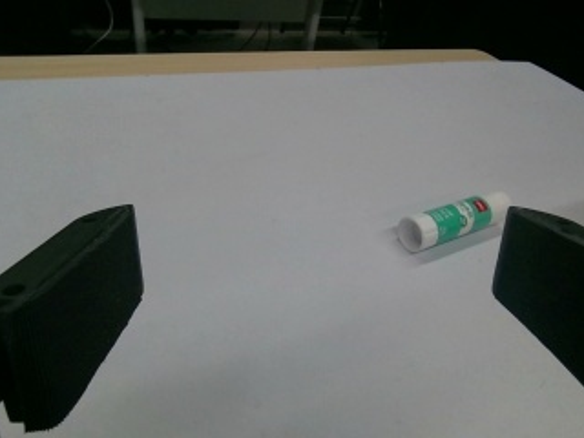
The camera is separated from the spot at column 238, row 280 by 24.1 cm.
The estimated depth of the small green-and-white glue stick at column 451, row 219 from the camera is 28.0 cm.
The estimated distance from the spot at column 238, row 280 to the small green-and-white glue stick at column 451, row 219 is 15.5 cm.
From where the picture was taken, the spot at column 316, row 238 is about 27.7 cm away.
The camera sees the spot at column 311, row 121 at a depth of 38.9 cm.
